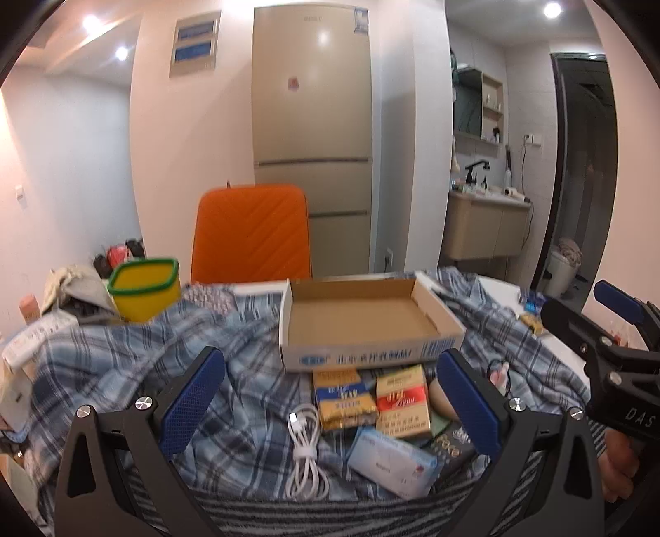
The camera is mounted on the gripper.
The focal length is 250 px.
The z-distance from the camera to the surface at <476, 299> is 44 cm.
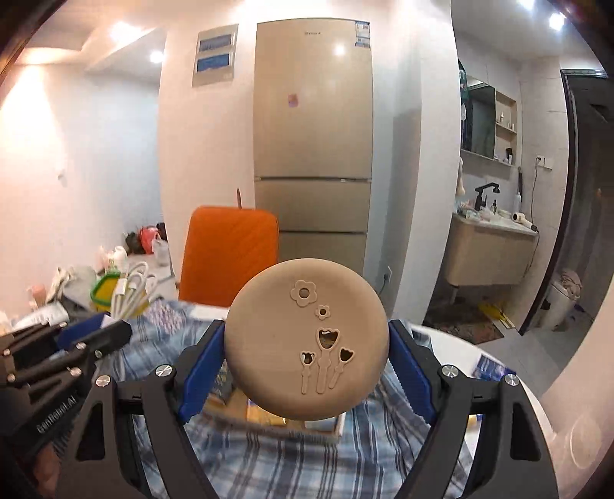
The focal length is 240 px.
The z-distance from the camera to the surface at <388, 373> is 32 cm.
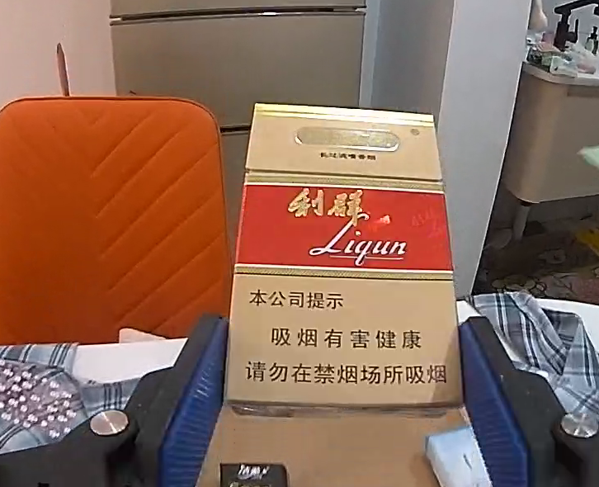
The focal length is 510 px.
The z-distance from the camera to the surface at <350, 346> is 12 cm.
